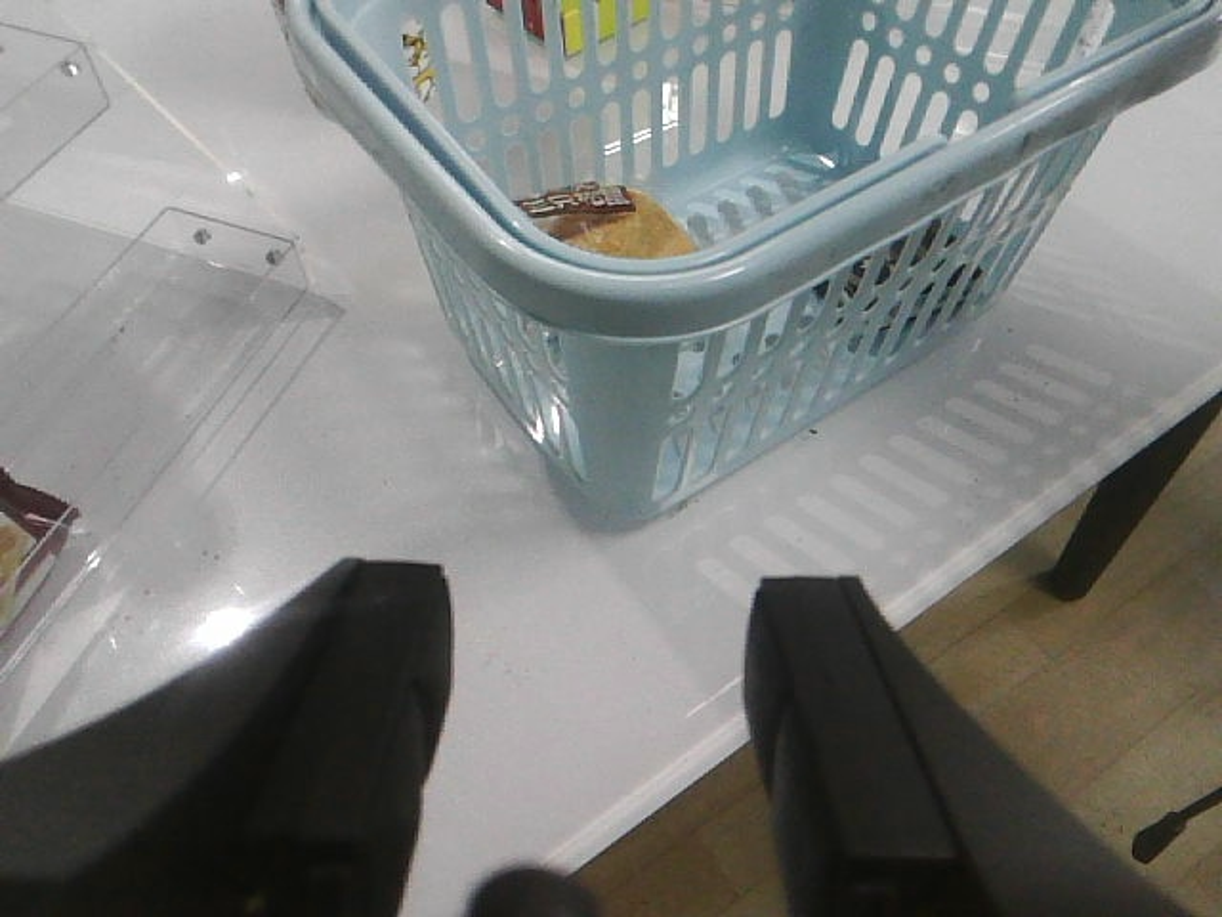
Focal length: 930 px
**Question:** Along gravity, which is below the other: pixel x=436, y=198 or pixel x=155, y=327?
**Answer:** pixel x=155, y=327

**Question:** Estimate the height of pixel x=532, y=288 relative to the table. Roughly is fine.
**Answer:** about 18 centimetres

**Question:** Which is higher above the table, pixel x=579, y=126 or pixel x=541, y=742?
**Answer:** pixel x=579, y=126

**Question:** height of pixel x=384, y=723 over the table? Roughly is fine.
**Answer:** about 28 centimetres

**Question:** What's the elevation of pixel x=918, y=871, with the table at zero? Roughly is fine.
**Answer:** about 29 centimetres

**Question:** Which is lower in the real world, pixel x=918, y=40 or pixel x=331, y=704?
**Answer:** pixel x=918, y=40

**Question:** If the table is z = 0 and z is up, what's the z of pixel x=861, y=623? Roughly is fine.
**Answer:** about 27 centimetres

